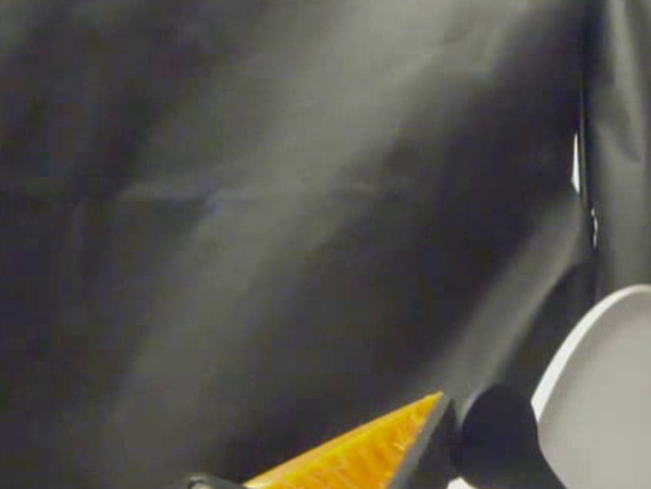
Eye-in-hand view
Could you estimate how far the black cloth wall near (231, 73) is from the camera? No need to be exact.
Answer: 45cm
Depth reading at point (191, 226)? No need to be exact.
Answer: 42cm
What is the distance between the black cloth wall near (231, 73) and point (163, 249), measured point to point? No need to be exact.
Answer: 19cm
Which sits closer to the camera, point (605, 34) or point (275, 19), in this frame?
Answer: Point (275, 19)
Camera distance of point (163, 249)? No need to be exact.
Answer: 42cm
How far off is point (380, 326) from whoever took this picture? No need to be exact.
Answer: 45cm
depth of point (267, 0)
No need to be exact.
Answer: 47cm
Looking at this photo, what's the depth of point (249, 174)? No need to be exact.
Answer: 44cm
